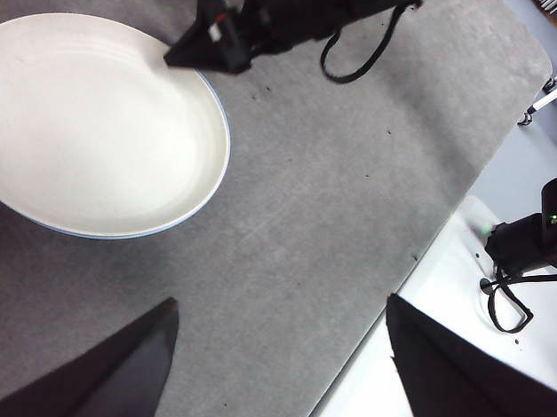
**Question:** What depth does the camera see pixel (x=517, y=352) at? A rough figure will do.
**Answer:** Approx. 0.47 meters.

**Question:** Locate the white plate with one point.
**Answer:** (x=91, y=129)

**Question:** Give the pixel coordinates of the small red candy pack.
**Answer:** I don't see the small red candy pack anywhere in the frame.

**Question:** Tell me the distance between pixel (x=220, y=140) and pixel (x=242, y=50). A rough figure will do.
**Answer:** Approx. 0.08 meters.

